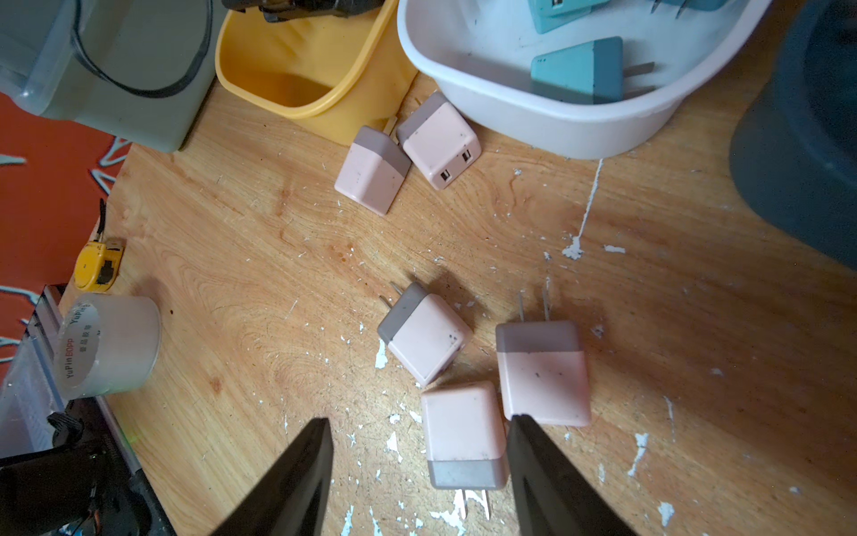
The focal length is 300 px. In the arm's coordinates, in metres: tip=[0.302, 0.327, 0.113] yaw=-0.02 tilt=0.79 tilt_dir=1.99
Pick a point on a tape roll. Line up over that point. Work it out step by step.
Tape roll: pixel (111, 342)
Spot straight below the gripper: (474, 394)
Gap right in the image ≈ -0.347 m
Gap up in the image ≈ 0.021 m
Image right, in the arm's axes = (cos(yaw), sin(yaw)) = (cos(-0.02), sin(-0.02)) = (1.000, -0.020)
Image up, in the arm's axes = (-sin(yaw), cos(yaw)) = (0.020, 1.000)
Move = gap right × image right + gap up × image up = -0.347 × (1.000, -0.020) + 0.021 × (0.020, 1.000) = (-0.347, 0.028) m
Target = tip + move = (0.302, 0.327) + (-0.347, 0.028) = (-0.045, 0.355) m
Distance to move = √((-0.347)² + 0.028²) = 0.348 m
Already lined up (within 0.02 m)? 0.348 ≥ 0.02, so no
